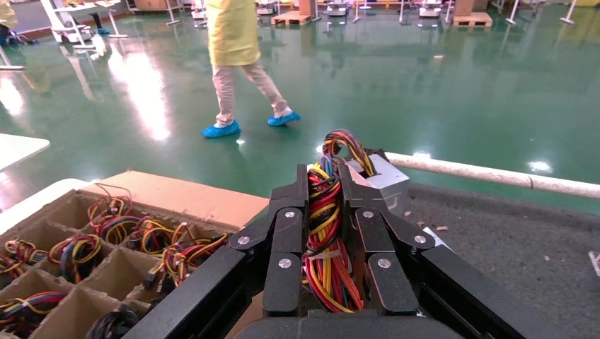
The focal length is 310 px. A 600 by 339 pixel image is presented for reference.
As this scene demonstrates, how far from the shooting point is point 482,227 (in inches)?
23.74

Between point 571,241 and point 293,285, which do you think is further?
point 571,241

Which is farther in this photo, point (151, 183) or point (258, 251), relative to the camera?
point (151, 183)

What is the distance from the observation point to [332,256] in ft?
0.478

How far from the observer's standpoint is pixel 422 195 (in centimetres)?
68.5

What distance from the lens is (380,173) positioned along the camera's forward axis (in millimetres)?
508

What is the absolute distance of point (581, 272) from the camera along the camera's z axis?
0.517m

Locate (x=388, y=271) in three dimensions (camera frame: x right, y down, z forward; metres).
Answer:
(0.024, 0.028, 0.086)

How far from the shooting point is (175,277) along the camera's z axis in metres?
0.448

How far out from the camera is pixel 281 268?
8.8cm

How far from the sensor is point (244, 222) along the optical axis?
554mm

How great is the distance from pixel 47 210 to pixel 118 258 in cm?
20.5

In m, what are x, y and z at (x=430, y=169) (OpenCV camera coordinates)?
(0.283, -0.008, 0.678)

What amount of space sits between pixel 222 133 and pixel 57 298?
2127mm

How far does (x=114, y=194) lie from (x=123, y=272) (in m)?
0.174

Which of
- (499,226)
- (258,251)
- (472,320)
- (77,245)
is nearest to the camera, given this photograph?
(472,320)

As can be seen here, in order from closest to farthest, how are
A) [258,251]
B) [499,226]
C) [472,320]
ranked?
1. [472,320]
2. [258,251]
3. [499,226]

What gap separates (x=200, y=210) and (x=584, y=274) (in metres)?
0.673

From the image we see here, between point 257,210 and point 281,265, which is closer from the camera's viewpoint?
point 281,265

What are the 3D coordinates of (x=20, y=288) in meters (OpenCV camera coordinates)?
(-0.424, 0.174, 0.460)

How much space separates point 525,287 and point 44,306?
73.2 centimetres

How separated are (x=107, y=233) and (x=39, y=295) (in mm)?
120

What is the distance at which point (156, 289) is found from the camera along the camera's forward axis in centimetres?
44.7
